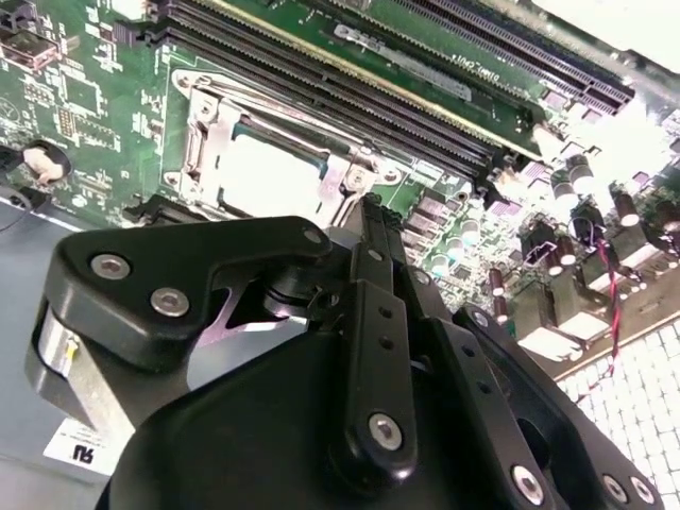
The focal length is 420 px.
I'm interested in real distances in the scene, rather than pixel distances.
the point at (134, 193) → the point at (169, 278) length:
17.1 centimetres
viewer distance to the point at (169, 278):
7.6 centimetres
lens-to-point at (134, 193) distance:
22.4 centimetres
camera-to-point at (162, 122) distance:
18.8 centimetres
